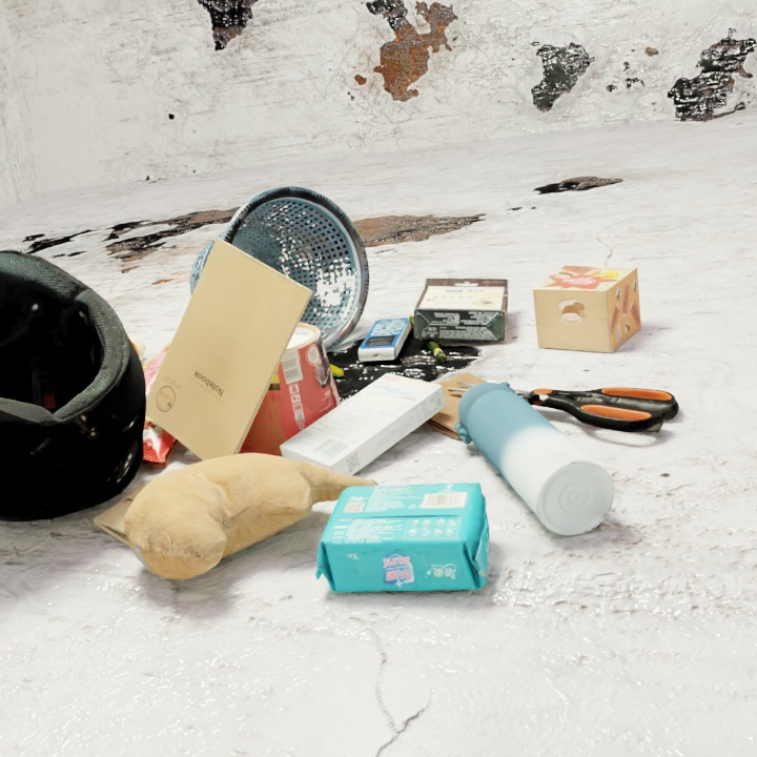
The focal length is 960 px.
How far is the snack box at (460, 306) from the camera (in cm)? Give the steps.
Edges: (414, 310), (506, 310)
Real size across the view ≈ 12.0 cm
Size in pixels = 506 − 414 = 92 px
Depth = focal length × real size ÷ size in pixels = 960 × 12.0 ÷ 92 = 125.2 cm
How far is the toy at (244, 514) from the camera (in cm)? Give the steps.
Edges: (125, 530), (374, 482)
Real size across the view ≈ 22.0 cm
Size in pixels = √((374 − 125)² + (530 − 482)²) = 254 px
Depth = focal length × real size ÷ size in pixels = 960 × 22.0 ÷ 254 = 83.1 cm
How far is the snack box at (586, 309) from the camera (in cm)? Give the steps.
Edges: (534, 309), (640, 309)
Real size across the view ≈ 12.6 cm
Size in pixels = 640 − 534 = 106 px
Depth = focal length × real size ÷ size in pixels = 960 × 12.6 ÷ 106 = 114.1 cm
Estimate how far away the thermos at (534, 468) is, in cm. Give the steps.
Edges: (466, 390), (599, 525)
Real size across the view ≈ 16.6 cm
Size in pixels = √((599 − 466)² + (525 − 390)²) = 190 px
Depth = focal length × real size ÷ size in pixels = 960 × 16.6 ÷ 190 = 83.9 cm
